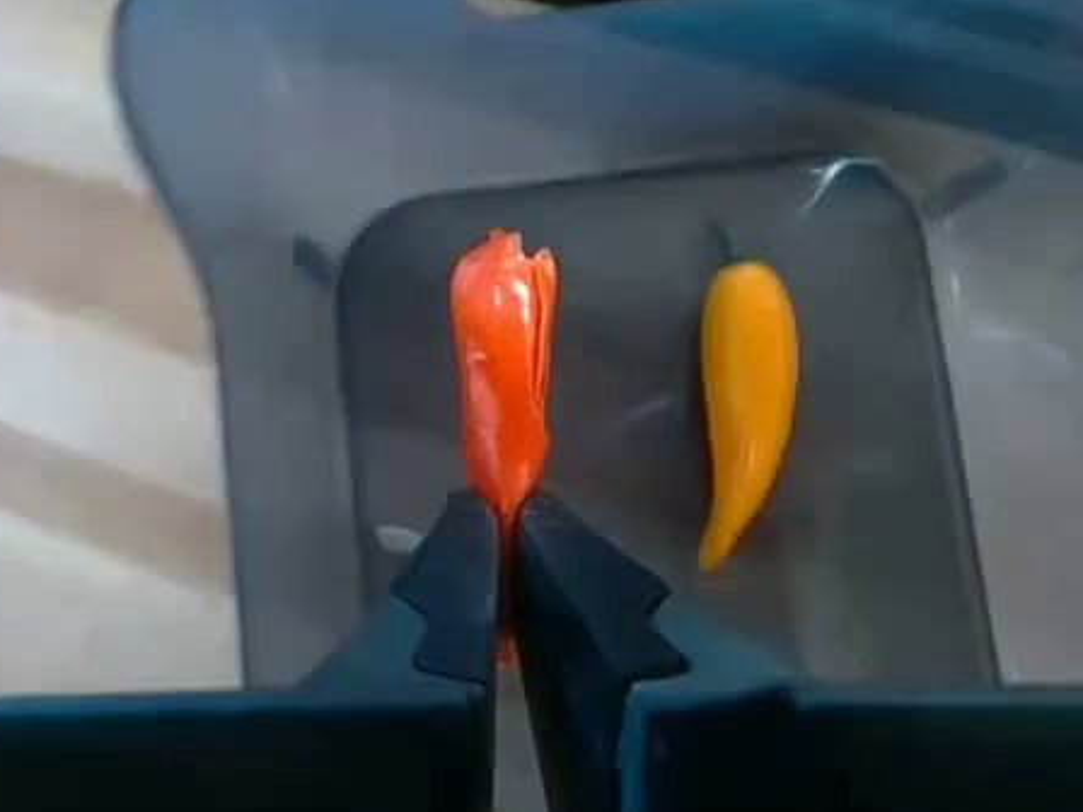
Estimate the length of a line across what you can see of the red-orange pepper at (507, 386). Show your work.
Actual size: about 1.2 cm
Edge pixels: (460, 386), (547, 386)
Size in pixels = 547 - 460 = 87 px
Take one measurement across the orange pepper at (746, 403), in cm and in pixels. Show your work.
Actual size: about 1.6 cm
Edge pixels: (706, 403), (793, 404)
Size in pixels = sqrt((793 - 706)^2 + (404 - 403)^2) = 87 px
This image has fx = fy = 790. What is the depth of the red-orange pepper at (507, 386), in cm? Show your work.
Distance from the camera = focal length * actual size / size in pixels = 790 * 1.2 / 87 = 10.9 cm
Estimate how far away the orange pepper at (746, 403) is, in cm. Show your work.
Distance from the camera = focal length * actual size / size in pixels = 790 * 1.6 / 87 = 14.5 cm
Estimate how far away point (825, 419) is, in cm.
15.7
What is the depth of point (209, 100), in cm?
17.2
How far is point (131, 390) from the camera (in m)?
0.166
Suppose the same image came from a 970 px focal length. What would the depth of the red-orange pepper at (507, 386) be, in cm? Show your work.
Distance from the camera = focal length * actual size / size in pixels = 970 * 1.2 / 87 = 13.4 cm
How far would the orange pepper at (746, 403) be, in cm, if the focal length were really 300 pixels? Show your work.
Distance from the camera = focal length * actual size / size in pixels = 300 * 1.6 / 87 = 5.5 cm
